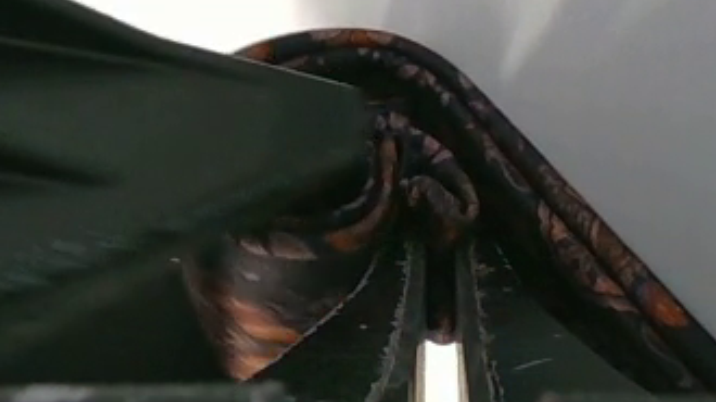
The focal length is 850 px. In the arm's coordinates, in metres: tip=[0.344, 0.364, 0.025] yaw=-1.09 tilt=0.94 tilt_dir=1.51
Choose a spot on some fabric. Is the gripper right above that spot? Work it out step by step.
Fabric: at (450, 177)
Spot straight below the gripper: (445, 236)
Gap right in the image: about 0.005 m
Gap up in the image: about 0.014 m
Image right, in the arm's axes = (cos(yaw), sin(yaw)) = (cos(-1.09), sin(-1.09)) = (0.462, -0.887)
Image up, in the arm's axes = (-sin(yaw), cos(yaw)) = (0.887, 0.462)
Move = gap right * image right + gap up * image up = 0.005 * (0.462, -0.887) + 0.014 * (0.887, 0.462) = (0.015, 0.002) m
Goal = tip + move = (0.344, 0.364) + (0.015, 0.002) = (0.359, 0.366) m
Length of the move = sqrt(0.015^2 + 0.002^2) = 0.015 m
Lined up (within 0.02 m)? 0.015 < 0.02, so yes
